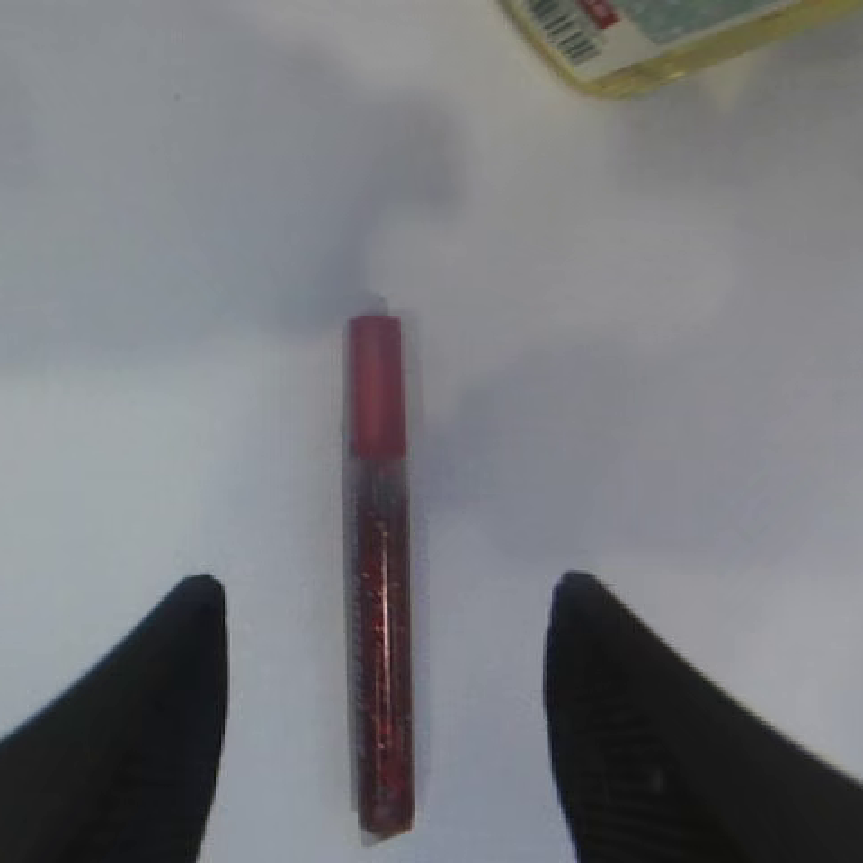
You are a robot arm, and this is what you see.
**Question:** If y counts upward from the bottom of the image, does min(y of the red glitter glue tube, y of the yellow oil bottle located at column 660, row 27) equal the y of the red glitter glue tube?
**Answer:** yes

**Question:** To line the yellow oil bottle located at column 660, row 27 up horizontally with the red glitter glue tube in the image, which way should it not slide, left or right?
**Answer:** right

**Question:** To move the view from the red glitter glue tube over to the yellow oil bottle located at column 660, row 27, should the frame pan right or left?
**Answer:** right

